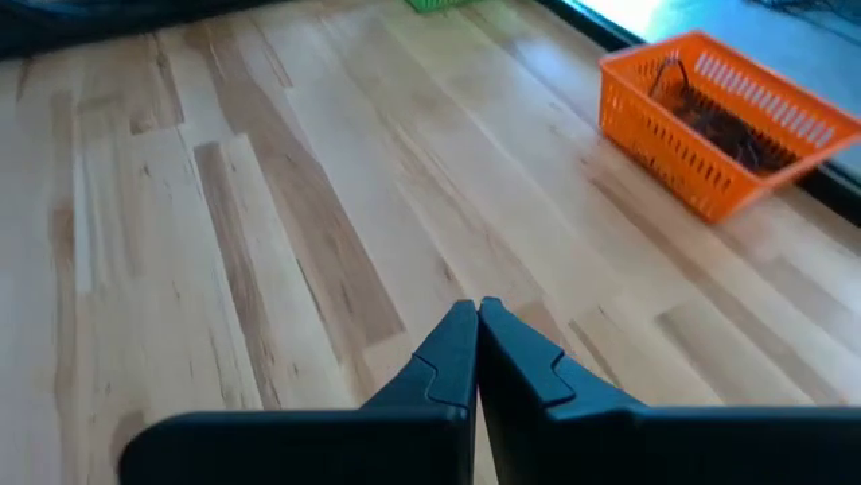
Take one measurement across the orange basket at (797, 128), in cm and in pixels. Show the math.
Physical size ≈ 14.7 cm
Edge pixels: (601, 68), (795, 177)
Size in the image = sqrt((795 - 601)^2 + (177 - 68)^2) = 223 px
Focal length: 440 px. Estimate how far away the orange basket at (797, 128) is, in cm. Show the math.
Distance = focal length * physical size / size in the image = 440 * 14.7 / 223 = 29.0 cm
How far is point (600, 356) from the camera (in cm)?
25.1
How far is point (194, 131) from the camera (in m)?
0.370
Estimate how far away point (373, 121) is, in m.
0.379
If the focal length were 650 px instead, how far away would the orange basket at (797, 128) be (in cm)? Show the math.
Distance = focal length * physical size / size in the image = 650 * 14.7 / 223 = 42.8 cm
